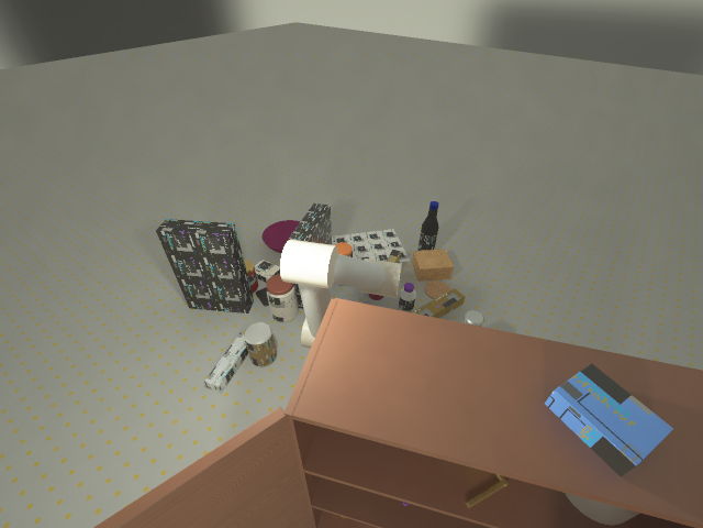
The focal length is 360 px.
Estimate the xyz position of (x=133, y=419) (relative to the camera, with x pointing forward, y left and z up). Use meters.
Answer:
(0.878, 0.538, -0.384)

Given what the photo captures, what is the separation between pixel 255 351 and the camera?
941 mm

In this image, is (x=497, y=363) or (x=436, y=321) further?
(x=436, y=321)

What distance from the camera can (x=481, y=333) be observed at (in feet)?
1.561

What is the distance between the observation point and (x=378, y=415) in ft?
1.283

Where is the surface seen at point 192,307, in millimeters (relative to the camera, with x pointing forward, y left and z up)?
(1146, 511, -140)

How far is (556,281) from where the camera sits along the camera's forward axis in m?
1.263

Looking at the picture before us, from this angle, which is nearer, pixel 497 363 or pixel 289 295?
pixel 497 363

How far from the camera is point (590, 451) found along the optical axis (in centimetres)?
36.4

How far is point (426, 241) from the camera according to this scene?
128.4 cm

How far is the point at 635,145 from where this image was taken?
7.117ft

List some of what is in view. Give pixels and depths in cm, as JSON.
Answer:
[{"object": "box", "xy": [432, 265], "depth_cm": 123.2}, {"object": "coaster", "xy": [436, 288], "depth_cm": 122.4}]

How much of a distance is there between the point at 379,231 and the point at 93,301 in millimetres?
1045

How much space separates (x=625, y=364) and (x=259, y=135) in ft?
7.299

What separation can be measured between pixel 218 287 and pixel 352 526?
70.5cm

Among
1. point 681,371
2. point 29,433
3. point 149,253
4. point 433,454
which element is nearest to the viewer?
point 433,454

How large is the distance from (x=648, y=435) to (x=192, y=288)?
1.074 metres

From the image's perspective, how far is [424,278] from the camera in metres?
1.252
